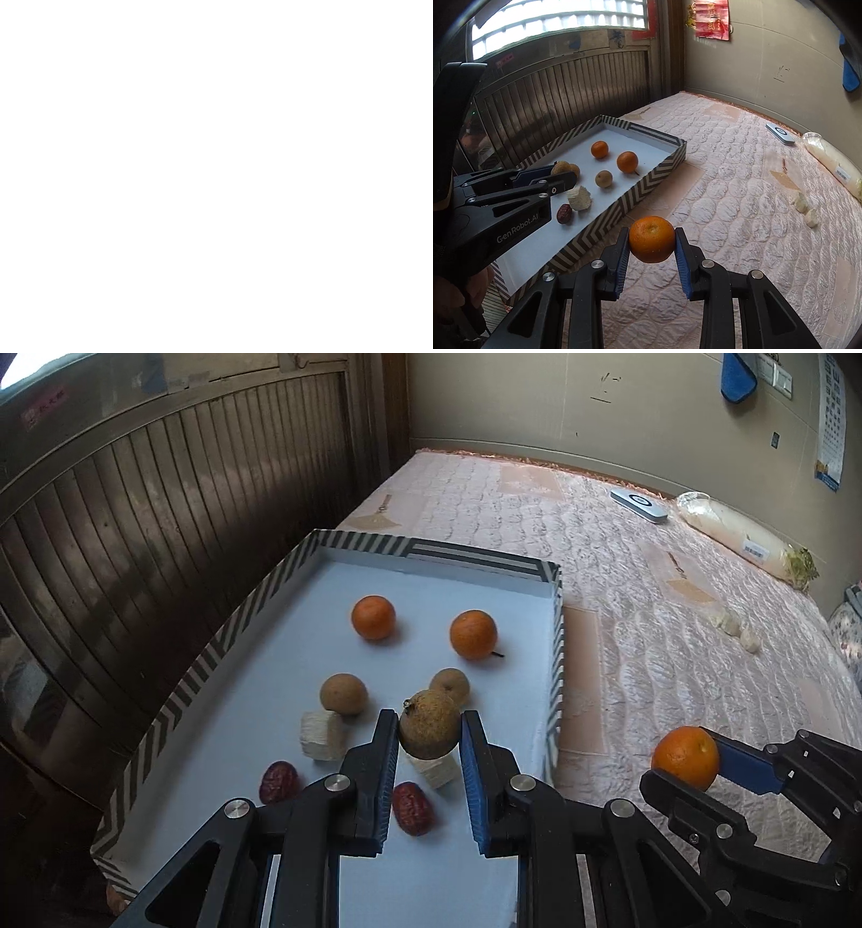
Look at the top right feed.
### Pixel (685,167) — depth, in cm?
25.8 cm

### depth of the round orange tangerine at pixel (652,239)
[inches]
4.0 in

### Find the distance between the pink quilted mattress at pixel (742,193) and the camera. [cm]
21.6 cm

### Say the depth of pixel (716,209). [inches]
7.9 in

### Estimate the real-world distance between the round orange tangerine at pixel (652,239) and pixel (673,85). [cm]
79.7 cm

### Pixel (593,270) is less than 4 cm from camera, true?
nope

